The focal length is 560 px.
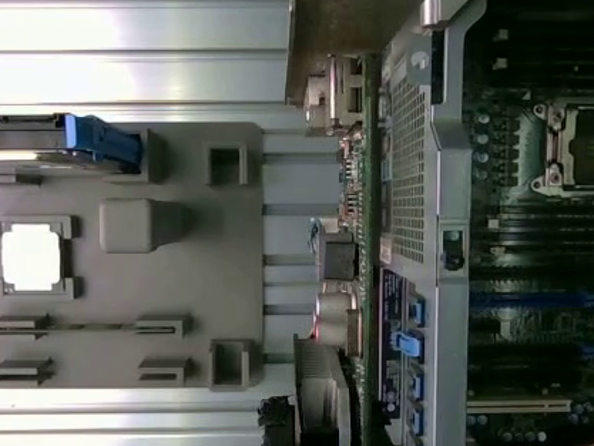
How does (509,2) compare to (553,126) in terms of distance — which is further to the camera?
(553,126)

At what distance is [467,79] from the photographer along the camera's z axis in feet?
1.394

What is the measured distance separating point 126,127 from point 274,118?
4.39 inches

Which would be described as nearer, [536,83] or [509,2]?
[509,2]

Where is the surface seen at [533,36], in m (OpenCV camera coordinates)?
(0.174, -0.137, 0.422)

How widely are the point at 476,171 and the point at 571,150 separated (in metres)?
0.075

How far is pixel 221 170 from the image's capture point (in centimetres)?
40.7

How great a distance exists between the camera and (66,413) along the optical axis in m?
0.444

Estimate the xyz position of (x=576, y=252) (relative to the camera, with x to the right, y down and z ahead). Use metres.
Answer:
(0.215, 0.023, 0.430)

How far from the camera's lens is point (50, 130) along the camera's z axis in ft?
0.934

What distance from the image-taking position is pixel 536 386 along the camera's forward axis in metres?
0.433

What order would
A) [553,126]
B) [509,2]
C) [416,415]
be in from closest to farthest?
[416,415]
[509,2]
[553,126]

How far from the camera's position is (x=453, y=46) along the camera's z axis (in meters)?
0.291

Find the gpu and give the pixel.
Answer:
(349, 381)

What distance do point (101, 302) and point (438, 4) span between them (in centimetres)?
31.9

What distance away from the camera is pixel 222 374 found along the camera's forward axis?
1.360 feet

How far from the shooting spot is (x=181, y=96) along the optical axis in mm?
439

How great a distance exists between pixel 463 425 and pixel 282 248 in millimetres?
207
